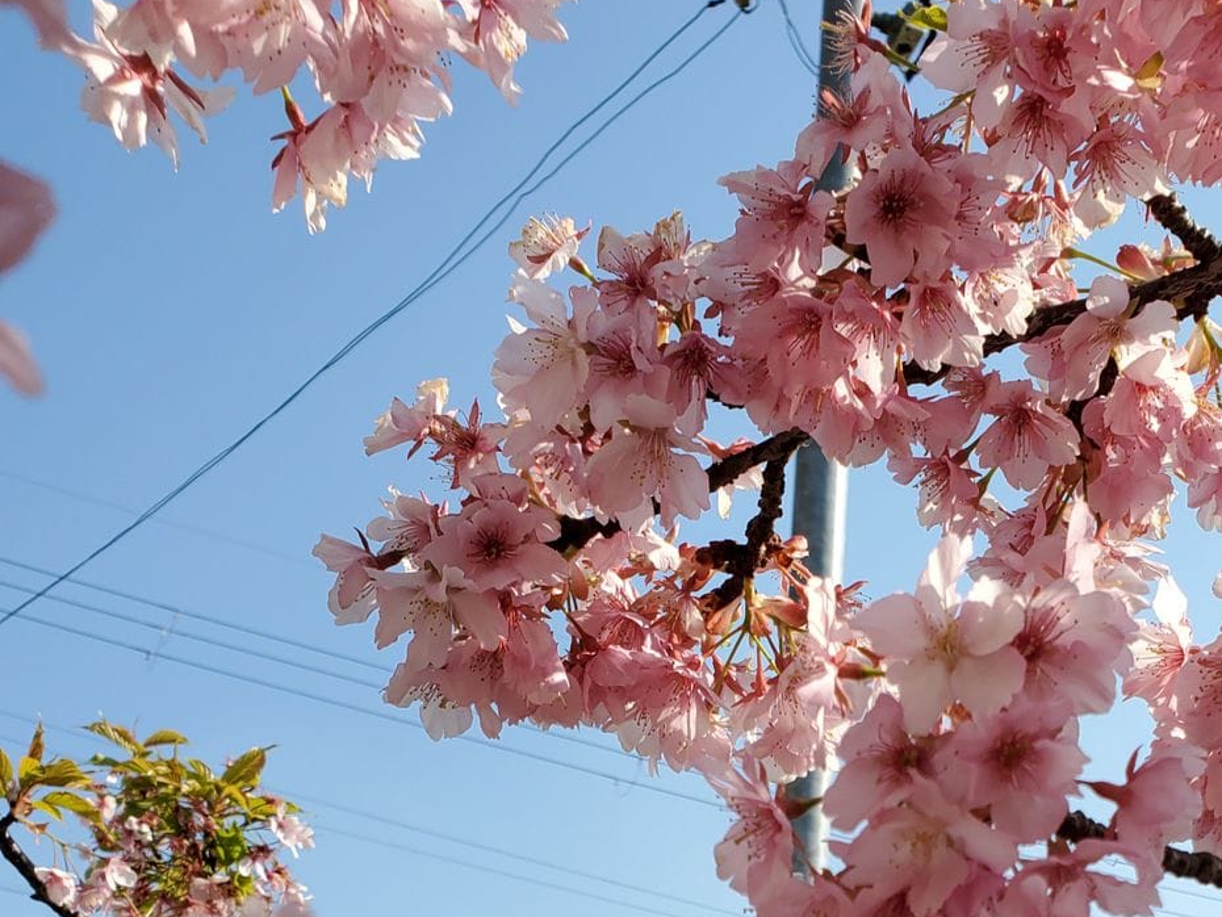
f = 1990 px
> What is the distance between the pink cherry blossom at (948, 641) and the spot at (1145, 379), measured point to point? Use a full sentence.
The pink cherry blossom at (948, 641) and the spot at (1145, 379) sit about 20.1cm from each other.
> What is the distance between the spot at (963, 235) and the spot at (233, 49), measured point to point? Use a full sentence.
The spot at (963, 235) and the spot at (233, 49) sit about 21.0cm from each other.
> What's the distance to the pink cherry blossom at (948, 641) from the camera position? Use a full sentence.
Measured from the camera, the pink cherry blossom at (948, 641) is 41.4cm away.
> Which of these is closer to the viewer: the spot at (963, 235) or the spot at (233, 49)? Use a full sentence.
Looking at the spot at (963, 235) and the spot at (233, 49), the camera sits closer to the spot at (233, 49).
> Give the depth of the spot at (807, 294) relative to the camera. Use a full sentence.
The depth of the spot at (807, 294) is 57.0cm.
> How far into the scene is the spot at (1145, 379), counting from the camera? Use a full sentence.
The estimated depth of the spot at (1145, 379) from the camera is 59.0cm.
